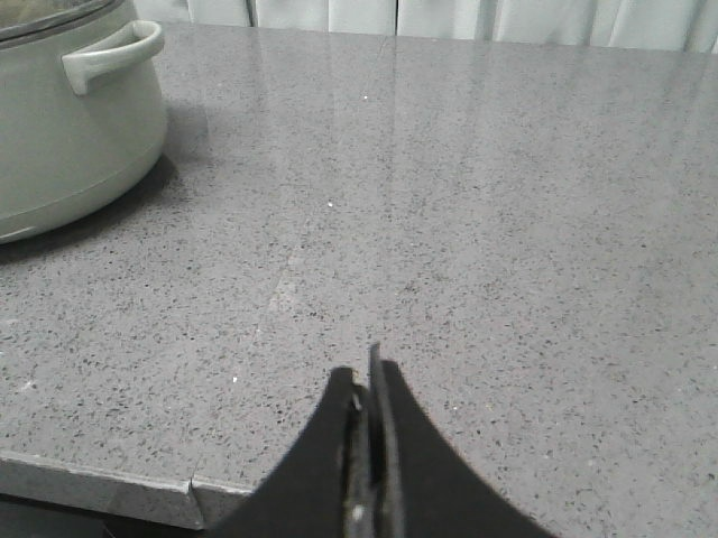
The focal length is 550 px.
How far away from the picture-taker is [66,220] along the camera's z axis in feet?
1.24

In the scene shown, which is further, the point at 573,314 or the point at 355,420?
the point at 573,314

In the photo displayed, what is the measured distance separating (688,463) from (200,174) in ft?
1.25

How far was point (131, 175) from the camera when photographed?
1.317ft

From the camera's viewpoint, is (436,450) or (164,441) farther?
(164,441)

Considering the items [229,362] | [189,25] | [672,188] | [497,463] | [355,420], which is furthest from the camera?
[189,25]

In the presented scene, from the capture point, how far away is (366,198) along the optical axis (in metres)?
0.43

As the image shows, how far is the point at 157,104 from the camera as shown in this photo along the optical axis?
41.9 centimetres

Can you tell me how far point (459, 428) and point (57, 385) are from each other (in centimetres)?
20.8

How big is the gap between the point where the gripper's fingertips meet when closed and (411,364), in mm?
188

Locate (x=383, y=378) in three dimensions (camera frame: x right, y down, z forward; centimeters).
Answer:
(0.5, 2.3, 10.5)

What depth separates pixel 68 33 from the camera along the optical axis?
32.4cm

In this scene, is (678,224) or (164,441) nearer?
(164,441)

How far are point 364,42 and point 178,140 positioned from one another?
323 millimetres

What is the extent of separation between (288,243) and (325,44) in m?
0.42

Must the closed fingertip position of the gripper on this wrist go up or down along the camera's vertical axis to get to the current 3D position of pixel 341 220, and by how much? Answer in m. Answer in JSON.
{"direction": "up", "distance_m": 0.058}

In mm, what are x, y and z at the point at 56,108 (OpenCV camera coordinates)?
(-180, -89, 336)

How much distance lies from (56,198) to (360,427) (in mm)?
336

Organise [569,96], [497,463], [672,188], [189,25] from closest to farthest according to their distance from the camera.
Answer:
[497,463] → [672,188] → [569,96] → [189,25]

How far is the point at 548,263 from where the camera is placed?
0.37 meters

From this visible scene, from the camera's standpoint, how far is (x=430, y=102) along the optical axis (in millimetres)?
570

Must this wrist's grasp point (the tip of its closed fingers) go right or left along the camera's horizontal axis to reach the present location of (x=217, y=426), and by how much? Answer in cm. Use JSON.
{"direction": "left", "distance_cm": 7.1}

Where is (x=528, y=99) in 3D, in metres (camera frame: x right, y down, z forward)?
(0.180, -0.163, 0.576)

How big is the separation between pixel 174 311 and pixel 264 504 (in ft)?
0.93

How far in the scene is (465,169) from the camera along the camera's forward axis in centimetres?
46.5

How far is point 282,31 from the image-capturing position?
2.438 feet

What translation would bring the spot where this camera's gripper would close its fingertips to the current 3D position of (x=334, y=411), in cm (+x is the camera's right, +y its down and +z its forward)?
(-0.6, -0.6, -2.4)
